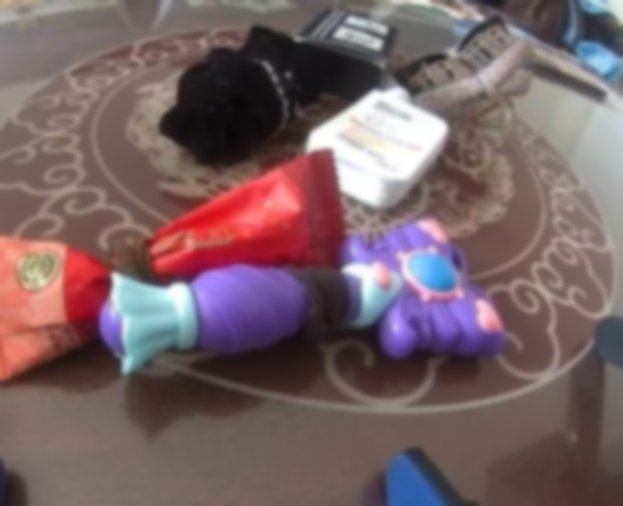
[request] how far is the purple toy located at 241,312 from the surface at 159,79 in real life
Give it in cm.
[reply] 20.8 centimetres
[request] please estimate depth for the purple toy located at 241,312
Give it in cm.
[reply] 10.8 centimetres
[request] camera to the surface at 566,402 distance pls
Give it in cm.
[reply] 14.7 centimetres
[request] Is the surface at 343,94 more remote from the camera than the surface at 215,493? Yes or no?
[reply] yes
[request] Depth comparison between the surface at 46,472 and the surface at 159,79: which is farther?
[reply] the surface at 159,79
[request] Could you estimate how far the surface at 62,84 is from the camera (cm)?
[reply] 24.3 centimetres
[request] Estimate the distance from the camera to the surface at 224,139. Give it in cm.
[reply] 18.6 centimetres
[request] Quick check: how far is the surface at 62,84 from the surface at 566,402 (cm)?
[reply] 31.1 centimetres
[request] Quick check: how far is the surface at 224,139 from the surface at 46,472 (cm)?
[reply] 14.5 centimetres
